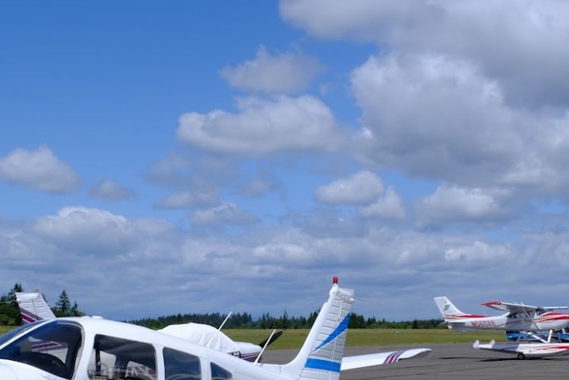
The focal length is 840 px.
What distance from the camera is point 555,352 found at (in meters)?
47.6

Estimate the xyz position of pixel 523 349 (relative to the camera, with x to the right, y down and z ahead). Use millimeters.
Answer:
(13513, 9124, 48016)

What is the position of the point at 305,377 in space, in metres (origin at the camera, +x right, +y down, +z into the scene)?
(0.28, 2.50, 10.97)

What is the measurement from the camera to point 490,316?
62.1m

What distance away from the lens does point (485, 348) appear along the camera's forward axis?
5025cm

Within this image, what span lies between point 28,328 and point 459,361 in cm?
4089

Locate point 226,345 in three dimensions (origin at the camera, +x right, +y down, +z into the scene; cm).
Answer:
(-154, 411, 2171)

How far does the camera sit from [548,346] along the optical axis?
47.8 m

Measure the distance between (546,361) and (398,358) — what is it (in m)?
35.4

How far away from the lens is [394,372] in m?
34.7

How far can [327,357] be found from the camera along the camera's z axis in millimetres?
11175

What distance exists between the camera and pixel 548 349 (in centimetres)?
4743

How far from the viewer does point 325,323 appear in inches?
446

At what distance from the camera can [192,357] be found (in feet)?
26.6
